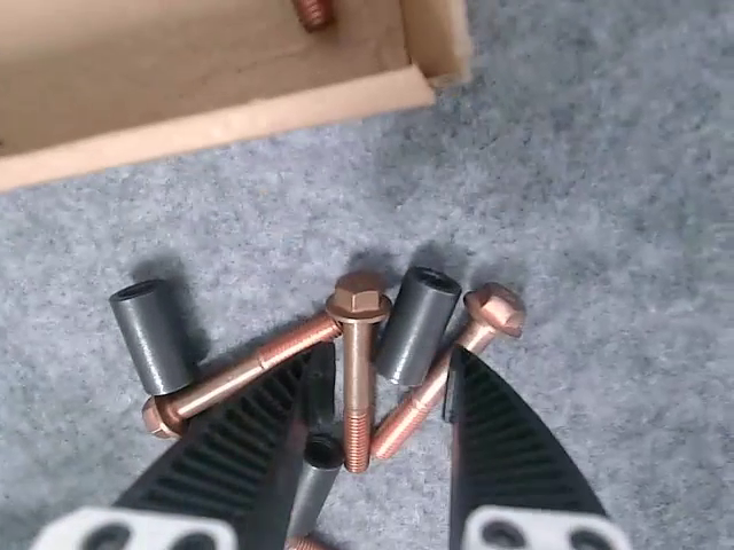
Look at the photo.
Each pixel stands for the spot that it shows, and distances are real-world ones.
Euclidean pixel 483,353–pixel 676,416	3 inches.
less depth (pixel 318,360 vs pixel 320,308)	Pixel 318,360.
pixel 676,416 range from camera	7 inches.
depth reading for pixel 440,393	7 inches.
